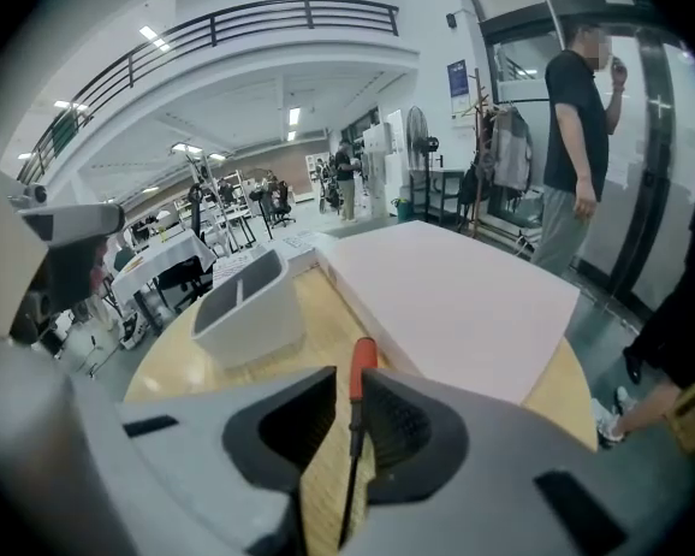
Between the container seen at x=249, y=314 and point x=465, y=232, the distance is two hundred fifty-six centimetres.
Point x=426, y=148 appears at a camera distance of one hundred fifty-one centimetres.
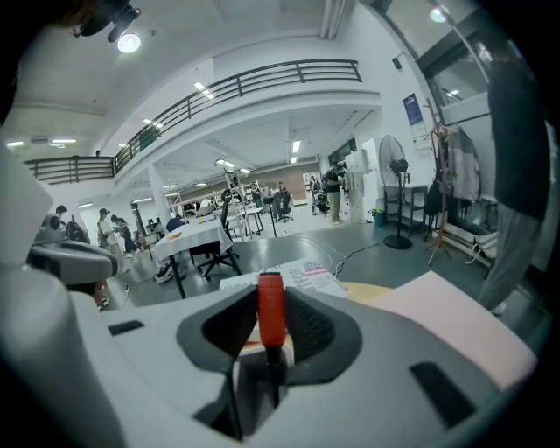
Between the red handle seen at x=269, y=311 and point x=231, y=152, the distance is four hundred seventy-one centimetres.
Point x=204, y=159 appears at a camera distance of three hundred ninety-three centimetres.
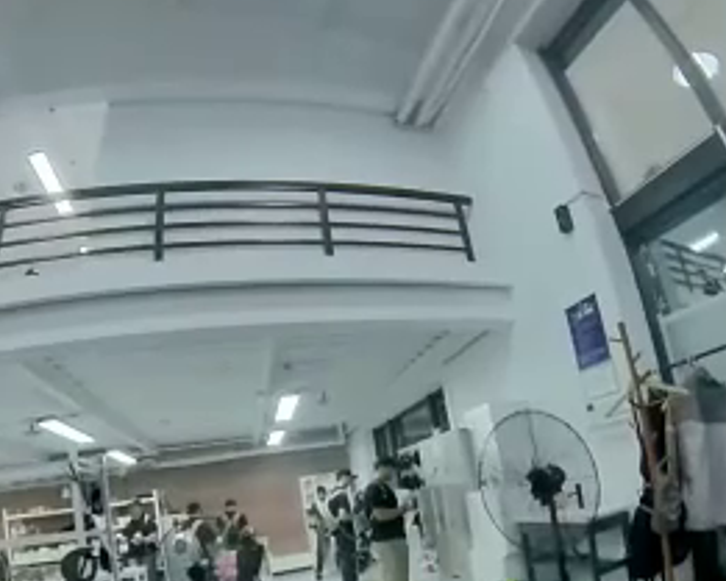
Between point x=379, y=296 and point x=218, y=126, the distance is two hundred twenty-four centimetres.
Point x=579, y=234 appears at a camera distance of two hundred seventy-eight centimetres.
